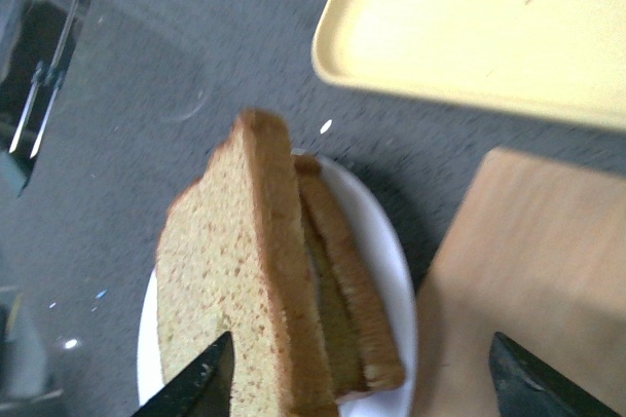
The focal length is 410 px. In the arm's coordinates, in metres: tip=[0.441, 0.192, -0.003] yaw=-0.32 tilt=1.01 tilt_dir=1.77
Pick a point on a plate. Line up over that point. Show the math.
Plate: pixel (388, 282)
Going straight down, the gripper lands at: (456, 356)
Offset right in the picture ≈ -0.017 m
Offset up in the picture ≈ 0.027 m
Picture right, in the arm's axes = (cos(yaw), sin(yaw)) = (cos(-0.32), sin(-0.32)) = (0.949, -0.315)
Picture up, in the arm's axes = (-sin(yaw), cos(yaw)) = (0.315, 0.949)
Move = offset right × picture right + offset up × picture up = -0.017 × (0.949, -0.315) + 0.027 × (0.315, 0.949) = (-0.008, 0.031) m
Target = tip + move = (0.441, 0.192) + (-0.008, 0.031) = (0.433, 0.223) m
Length of the move = √((-0.008)² + 0.031²) = 0.032 m
Lined up before moving (within 0.02 m)? 0.032 ≥ 0.02, so no
